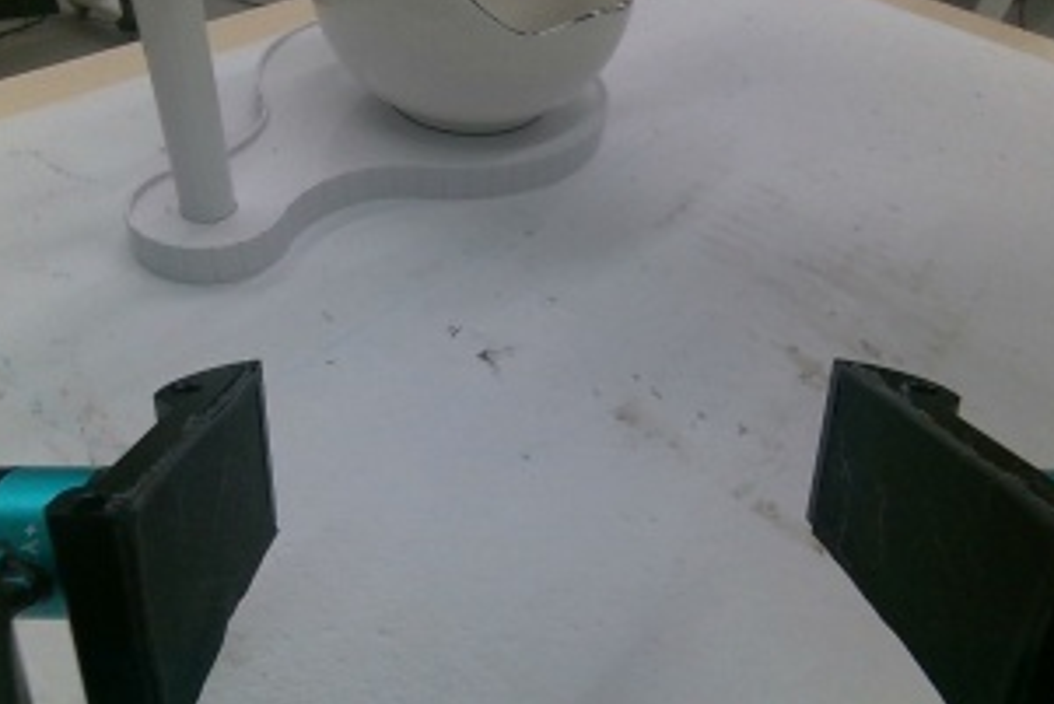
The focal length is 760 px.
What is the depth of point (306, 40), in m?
0.386
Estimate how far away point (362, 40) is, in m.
0.293
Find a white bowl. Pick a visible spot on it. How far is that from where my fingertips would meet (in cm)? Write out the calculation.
Where the fingertips would meet: at (541, 449), depth ≈ 11.4 cm
White bowl: at (474, 50), depth ≈ 28.2 cm
Ahead = object depth − fingertip depth = 28.2 − 11.4 = 16.8 cm
Right of the fingertips ≈ -1.0 cm
Down from the fingertips ≈ -13.7 cm
Distance = √(ahead² + right² + down²) = √(16.8² + (-1.0)² + (-13.7)²) = 21.7 cm
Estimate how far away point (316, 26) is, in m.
0.398
